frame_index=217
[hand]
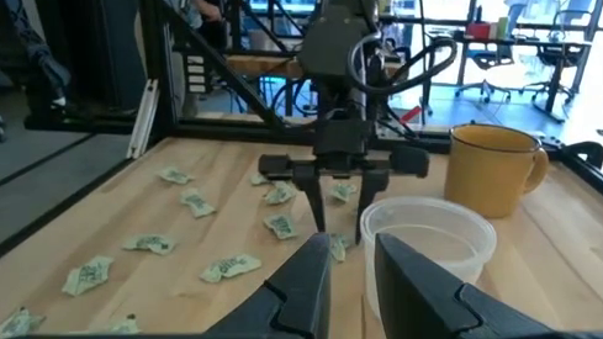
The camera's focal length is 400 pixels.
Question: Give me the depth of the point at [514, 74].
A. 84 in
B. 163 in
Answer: B

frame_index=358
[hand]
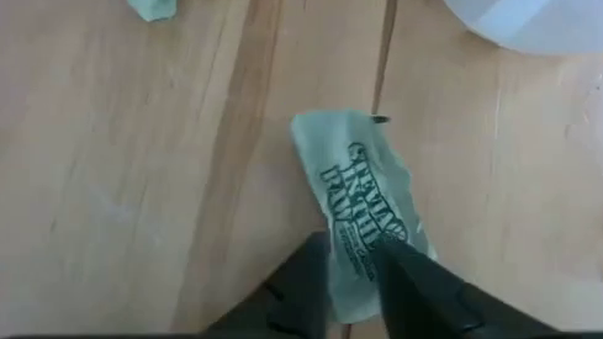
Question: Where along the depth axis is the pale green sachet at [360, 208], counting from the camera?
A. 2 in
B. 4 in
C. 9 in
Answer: B

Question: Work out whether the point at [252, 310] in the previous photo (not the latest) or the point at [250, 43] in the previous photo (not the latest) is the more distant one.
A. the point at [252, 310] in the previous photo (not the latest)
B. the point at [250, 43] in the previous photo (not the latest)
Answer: B

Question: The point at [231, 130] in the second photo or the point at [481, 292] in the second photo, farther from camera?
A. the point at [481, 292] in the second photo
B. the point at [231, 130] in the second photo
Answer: B

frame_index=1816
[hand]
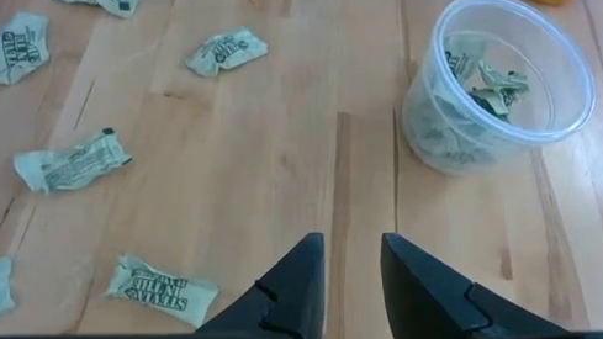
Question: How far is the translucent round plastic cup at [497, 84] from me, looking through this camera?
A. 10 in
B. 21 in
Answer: A

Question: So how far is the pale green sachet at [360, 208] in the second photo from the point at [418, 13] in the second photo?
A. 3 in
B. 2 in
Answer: A

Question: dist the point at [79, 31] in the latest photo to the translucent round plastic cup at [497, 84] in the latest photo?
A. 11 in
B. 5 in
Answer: A

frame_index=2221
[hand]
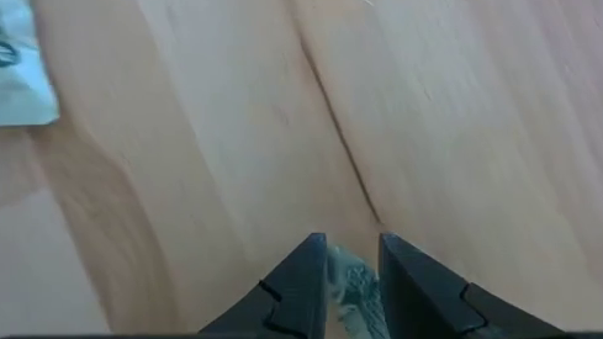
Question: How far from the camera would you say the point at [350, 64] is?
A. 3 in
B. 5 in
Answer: B

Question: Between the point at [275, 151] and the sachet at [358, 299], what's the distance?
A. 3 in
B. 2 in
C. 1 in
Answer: B

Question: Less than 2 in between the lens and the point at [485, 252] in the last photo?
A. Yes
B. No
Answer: B

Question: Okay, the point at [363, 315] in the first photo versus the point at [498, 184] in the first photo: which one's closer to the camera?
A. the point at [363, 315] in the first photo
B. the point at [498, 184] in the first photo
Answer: A

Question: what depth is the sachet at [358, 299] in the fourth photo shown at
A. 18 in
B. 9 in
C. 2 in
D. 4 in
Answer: D

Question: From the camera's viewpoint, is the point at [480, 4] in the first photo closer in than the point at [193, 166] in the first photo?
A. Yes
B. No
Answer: B

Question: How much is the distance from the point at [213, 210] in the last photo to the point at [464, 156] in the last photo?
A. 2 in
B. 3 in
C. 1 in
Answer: B

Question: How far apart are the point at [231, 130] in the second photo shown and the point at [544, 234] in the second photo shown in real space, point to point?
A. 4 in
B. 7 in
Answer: A

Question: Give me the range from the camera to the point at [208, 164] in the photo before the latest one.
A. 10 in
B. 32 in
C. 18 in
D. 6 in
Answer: A

